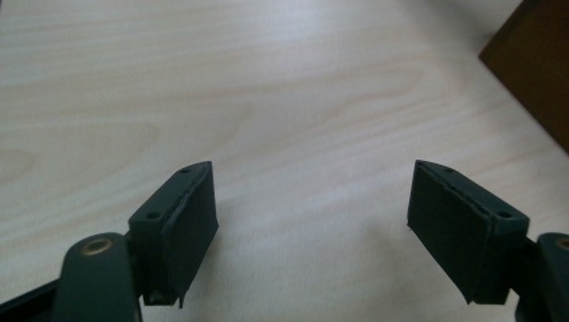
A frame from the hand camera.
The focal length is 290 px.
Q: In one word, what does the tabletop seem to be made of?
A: Wood
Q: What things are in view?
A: Two gripper fingers, a tabletop and a dark brown object
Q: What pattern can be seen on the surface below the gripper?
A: It has a pale, streaky wood grain pattern.
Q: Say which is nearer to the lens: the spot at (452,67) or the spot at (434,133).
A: the spot at (434,133)
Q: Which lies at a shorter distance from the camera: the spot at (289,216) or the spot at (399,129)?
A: the spot at (289,216)
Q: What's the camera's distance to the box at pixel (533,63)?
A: 143 mm
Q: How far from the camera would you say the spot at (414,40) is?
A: 175 mm
